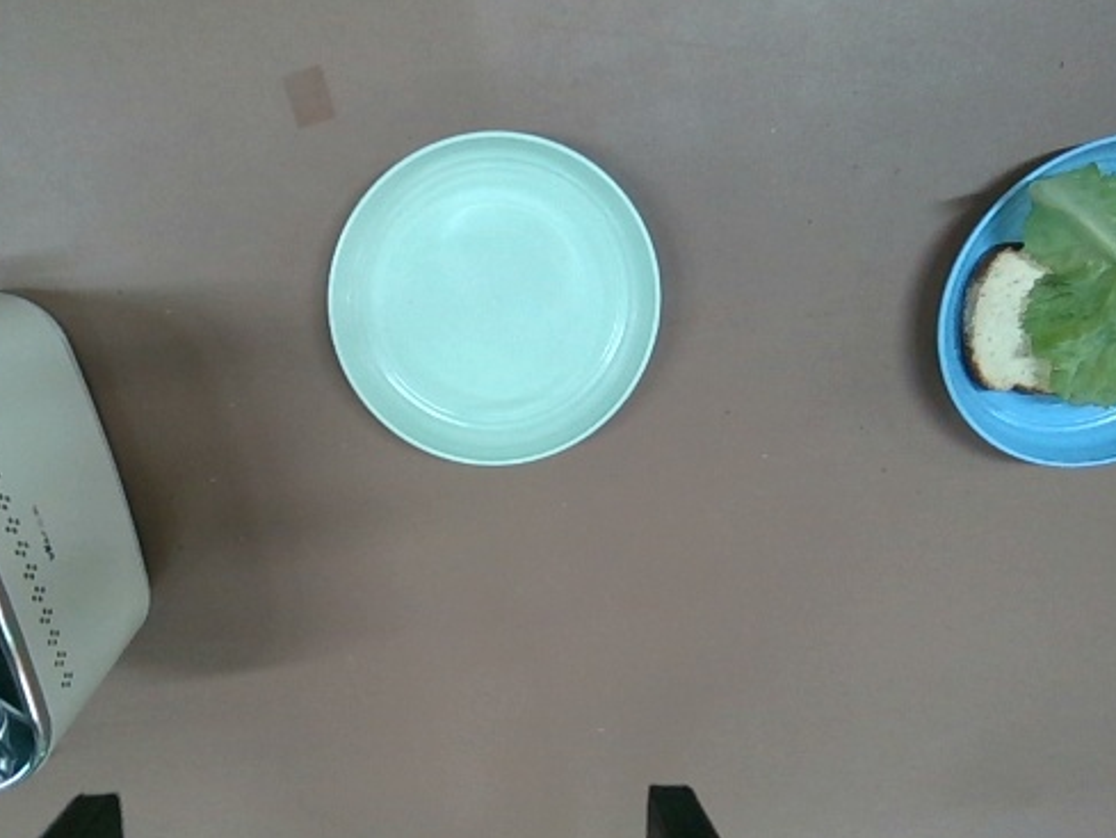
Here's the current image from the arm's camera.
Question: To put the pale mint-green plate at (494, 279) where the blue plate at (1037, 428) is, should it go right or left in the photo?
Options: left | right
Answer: right

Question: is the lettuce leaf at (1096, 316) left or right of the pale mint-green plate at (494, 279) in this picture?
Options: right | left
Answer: right

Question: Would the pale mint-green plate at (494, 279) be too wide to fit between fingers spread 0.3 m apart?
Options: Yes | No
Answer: No

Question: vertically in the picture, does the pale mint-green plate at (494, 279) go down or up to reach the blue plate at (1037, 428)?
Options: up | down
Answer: down

